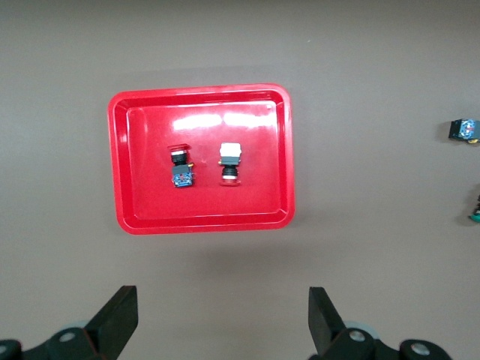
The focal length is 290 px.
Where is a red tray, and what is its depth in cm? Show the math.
Pixel: (250, 115)
Opposite edges: (112, 163), (293, 155)
Span in pixels = sqrt((293 - 112)**2 + (163 - 155)**2) = 181 px
Real span ~ 33.0 cm
Distance from the camera = focal length * real span / span in pixels = 290 * 33.0 / 181 = 52.9 cm
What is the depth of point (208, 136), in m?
0.550
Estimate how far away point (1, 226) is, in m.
0.573
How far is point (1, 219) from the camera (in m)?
0.572
